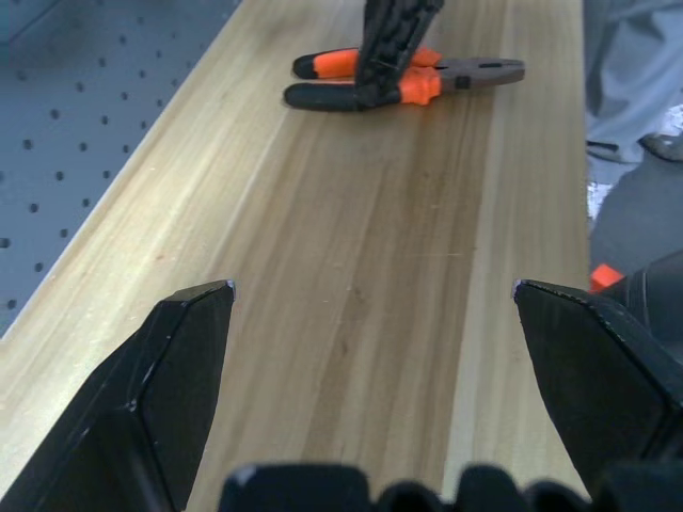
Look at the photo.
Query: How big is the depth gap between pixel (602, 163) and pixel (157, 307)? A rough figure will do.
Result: 826 mm.
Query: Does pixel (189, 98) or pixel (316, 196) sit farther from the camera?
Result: Pixel (189, 98).
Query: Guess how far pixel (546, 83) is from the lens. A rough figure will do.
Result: 266 mm.
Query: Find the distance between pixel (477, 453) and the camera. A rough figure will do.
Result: 165 mm.
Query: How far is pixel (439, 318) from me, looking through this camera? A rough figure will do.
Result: 195 mm.
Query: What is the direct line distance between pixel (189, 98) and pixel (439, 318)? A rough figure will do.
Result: 237 mm.
